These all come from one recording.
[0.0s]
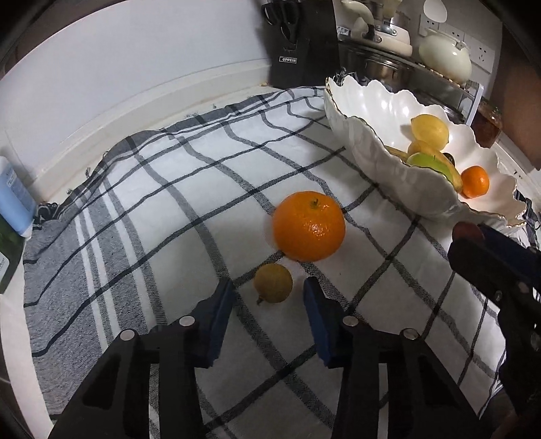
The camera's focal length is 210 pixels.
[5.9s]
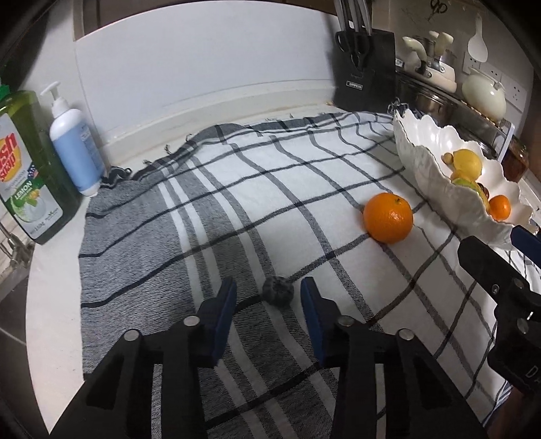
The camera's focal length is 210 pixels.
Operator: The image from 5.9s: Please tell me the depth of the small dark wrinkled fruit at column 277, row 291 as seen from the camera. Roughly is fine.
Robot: 0.13 metres
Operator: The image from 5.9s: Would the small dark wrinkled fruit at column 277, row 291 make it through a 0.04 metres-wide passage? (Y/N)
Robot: Y
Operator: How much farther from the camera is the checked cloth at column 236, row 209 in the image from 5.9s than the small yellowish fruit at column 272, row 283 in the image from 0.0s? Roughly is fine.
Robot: 0.09 metres
